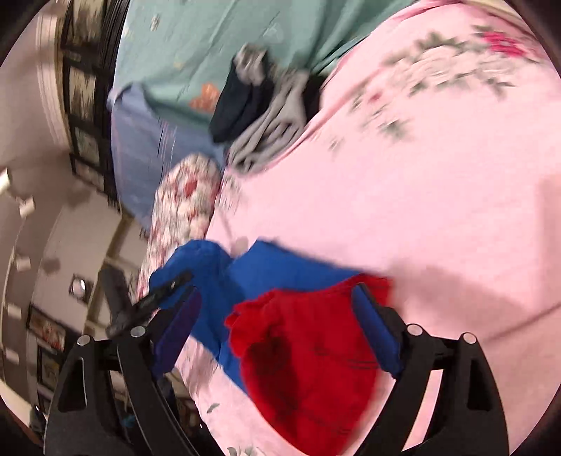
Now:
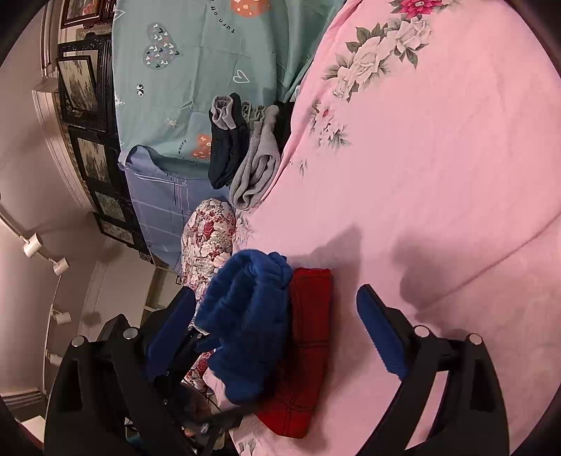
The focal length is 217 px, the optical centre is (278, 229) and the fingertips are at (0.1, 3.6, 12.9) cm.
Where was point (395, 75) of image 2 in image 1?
[476, 95]
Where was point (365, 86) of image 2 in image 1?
[436, 90]
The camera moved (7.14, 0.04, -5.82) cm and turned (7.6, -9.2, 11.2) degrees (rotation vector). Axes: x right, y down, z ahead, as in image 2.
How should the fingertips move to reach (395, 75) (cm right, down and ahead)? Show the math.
Same point in image 1: (476, 95)
Lens distortion: too large to triangulate
Depth by eye ~ 16.6 cm
Right of the camera ~ 12.9 cm
Down from the camera ~ -16.8 cm
From the fingertips = (right, down, depth) - fingertips = (12.9, -16.8, 16.6) - (0.1, 3.6, 12.9) = (12.8, -20.4, 3.7) cm
Between the fingers? no
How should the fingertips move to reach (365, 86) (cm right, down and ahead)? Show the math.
Same point in image 1: (436, 90)
Lens distortion: too large to triangulate
Depth by eye ~ 22.0 cm
Right of the camera ~ 11.4 cm
Down from the camera ~ -18.7 cm
From the fingertips = (right, down, depth) - fingertips = (11.4, -18.7, 22.0) - (0.1, 3.6, 12.9) = (11.3, -22.3, 9.1) cm
Between the fingers? no
